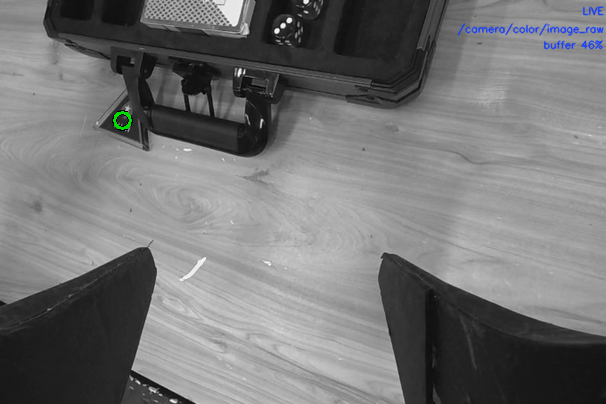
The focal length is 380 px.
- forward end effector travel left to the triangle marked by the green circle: 21.6 cm
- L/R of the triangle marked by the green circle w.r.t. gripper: Left
